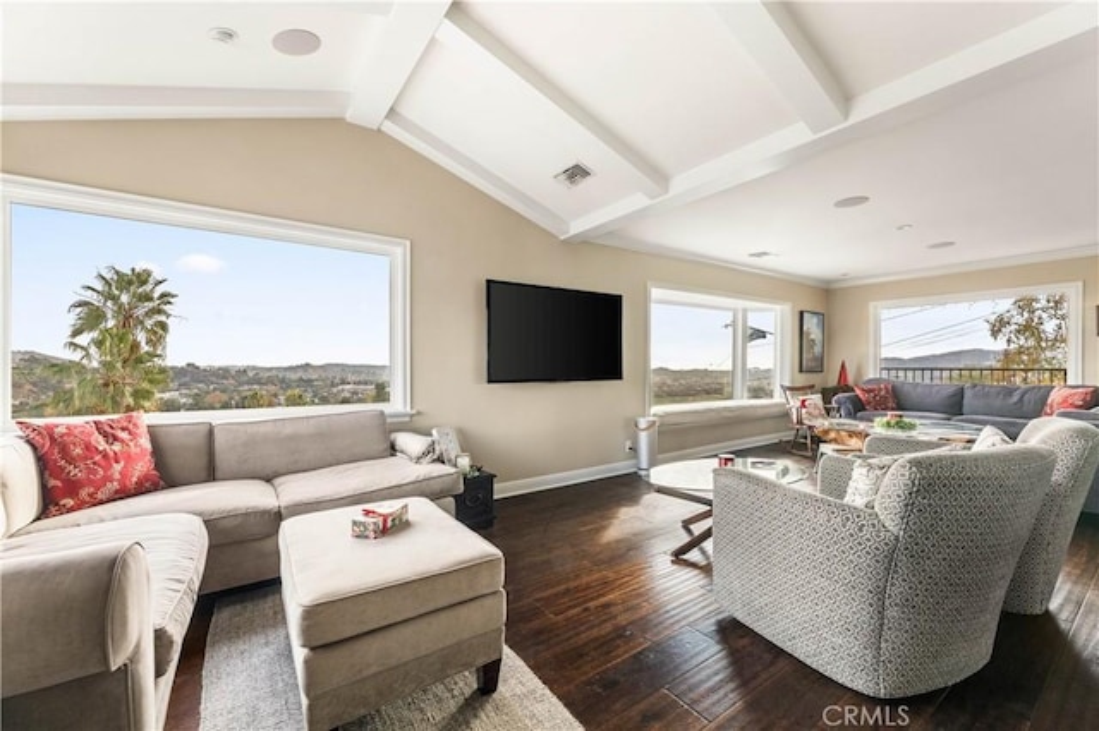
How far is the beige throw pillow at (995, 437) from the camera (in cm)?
208.0
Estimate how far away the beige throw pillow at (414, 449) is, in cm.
306.5
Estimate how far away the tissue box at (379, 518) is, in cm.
175.0
